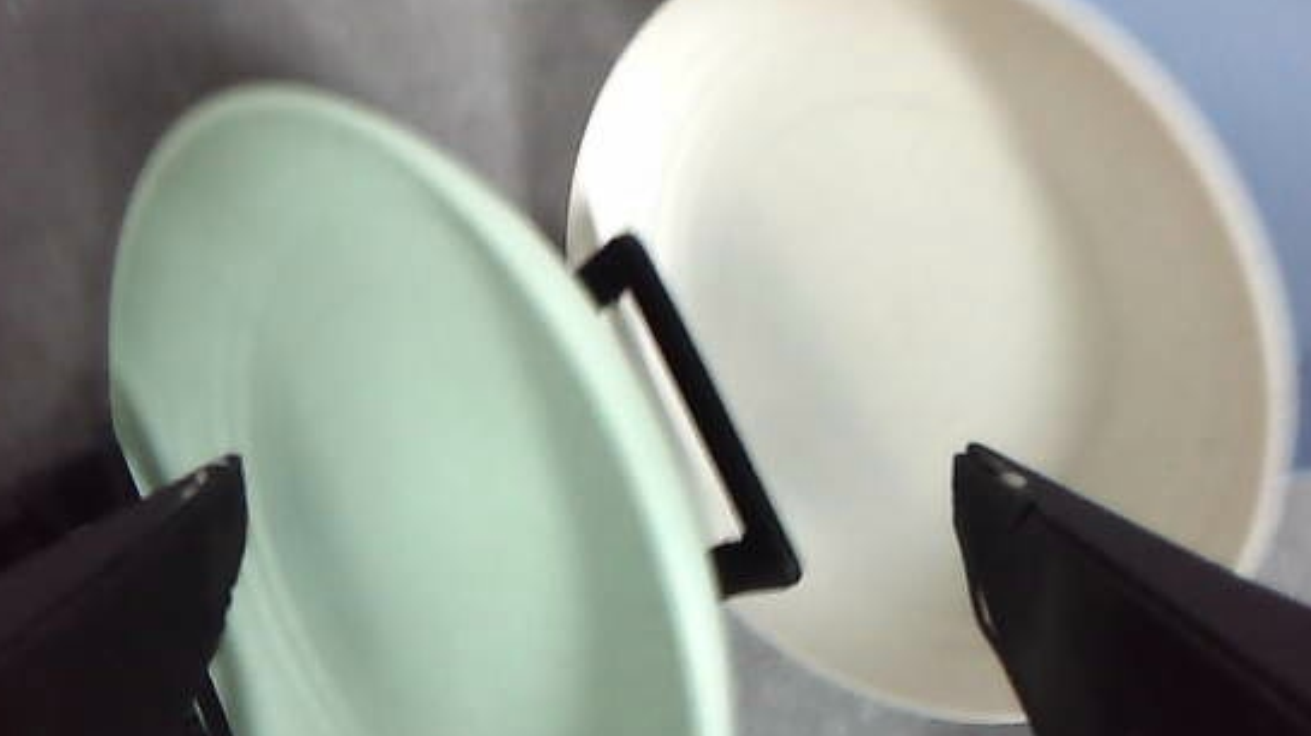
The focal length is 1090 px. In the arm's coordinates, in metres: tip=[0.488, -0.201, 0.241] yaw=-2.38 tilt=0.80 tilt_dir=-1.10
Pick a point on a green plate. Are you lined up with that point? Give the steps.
Green plate: at (419, 484)
Spot straight below the gripper: (456, 592)
Offset right in the picture ≈ -0.010 m
Offset up in the picture ≈ 0.022 m
Picture right, in the arm's axes = (cos(yaw), sin(yaw)) = (cos(-2.38), sin(-2.38)) = (-0.724, -0.690)
Picture up, in the arm's axes = (-sin(yaw), cos(yaw)) = (0.690, -0.724)
Move = offset right × picture right + offset up × picture up = -0.010 × (-0.724, -0.690) + 0.022 × (0.690, -0.724) = (0.022, -0.009) m
New position = tip + move = (0.488, -0.201) + (0.022, -0.009) = (0.510, -0.210) m
Distance to move = √(0.022² + (-0.009)²) = 0.024 m
Lined up (within 0.02 m)? 0.024 ≥ 0.02, so no
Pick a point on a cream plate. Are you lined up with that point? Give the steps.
Cream plate: at (946, 340)
Spot straight below the gripper: (456, 592)
Offset right in the picture ≈ 0.119 m
Offset up in the picture ≈ 0.063 m
Picture right, in the arm's axes = (cos(yaw), sin(yaw)) = (cos(-2.38), sin(-2.38)) = (-0.724, -0.690)
Picture up, in the arm's axes = (-sin(yaw), cos(yaw)) = (0.690, -0.724)
Move = offset right × picture right + offset up × picture up = 0.119 × (-0.724, -0.690) + 0.063 × (0.690, -0.724) = (-0.043, -0.128) m
New position = tip + move = (0.488, -0.201) + (-0.043, -0.128) = (0.445, -0.329) m
Distance to move = √((-0.043)² + (-0.128)²) = 0.135 m
Lined up (within 0.02 m)? 0.135 ≥ 0.02, so no
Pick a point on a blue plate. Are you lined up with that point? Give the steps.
Blue plate: at (1235, 49)
Spot straight below the gripper: (456, 592)
Offset right in the picture ≈ 0.234 m
Offset up in the picture ≈ 0.168 m
Picture right, in the arm's axes = (cos(yaw), sin(yaw)) = (cos(-2.38), sin(-2.38)) = (-0.724, -0.690)
Picture up, in the arm's axes = (-sin(yaw), cos(yaw)) = (0.690, -0.724)
Move = offset right × picture right + offset up × picture up = 0.234 × (-0.724, -0.690) + 0.168 × (0.690, -0.724) = (-0.053, -0.283) m
New position = tip + move = (0.488, -0.201) + (-0.053, -0.283) = (0.435, -0.484) m
Distance to move = √((-0.053)² + (-0.283)²) = 0.288 m
Lined up (within 0.02 m)? 0.288 ≥ 0.02, so no
